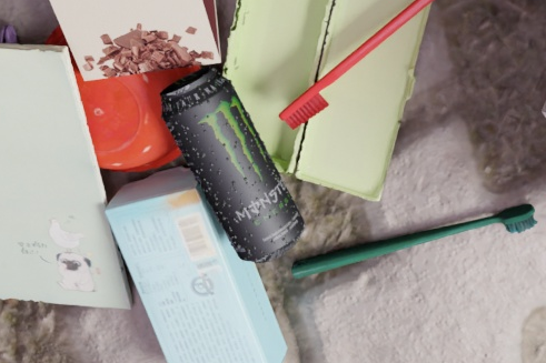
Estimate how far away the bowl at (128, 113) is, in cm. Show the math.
Edge pixels: (75, 70), (195, 70)
Actual size across the view ≈ 8.6 cm
Size in the image = 195 - 75 = 120 px
Focal length ≈ 1020 px
Distance from the camera = focal length * actual size / size in the image = 1020 * 8.6 / 120 = 73.1 cm
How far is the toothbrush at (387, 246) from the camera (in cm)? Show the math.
Edge pixels: (292, 274), (535, 215)
Actual size across the view ≈ 18.5 cm
Size in the image = sqrt((535 - 292)^2 + (274 - 215)^2) = 250 px
Distance from the camera = focal length * actual size / size in the image = 1020 * 18.5 / 250 = 75.5 cm
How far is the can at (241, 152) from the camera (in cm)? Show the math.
Edge pixels: (185, 76), (280, 256)
Actual size across the view ≈ 14.2 cm
Size in the image = sqrt((280 - 185)^2 + (256 - 76)^2) = 204 px
Distance from the camera = focal length * actual size / size in the image = 1020 * 14.2 / 204 = 71.0 cm
